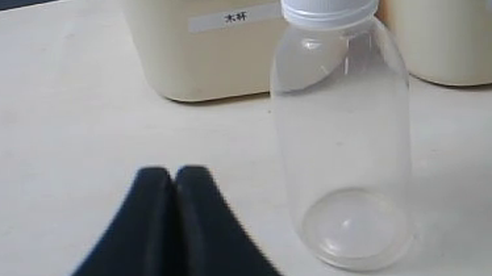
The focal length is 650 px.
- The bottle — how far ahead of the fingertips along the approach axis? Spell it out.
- seventeen centimetres
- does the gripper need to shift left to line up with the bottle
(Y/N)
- N
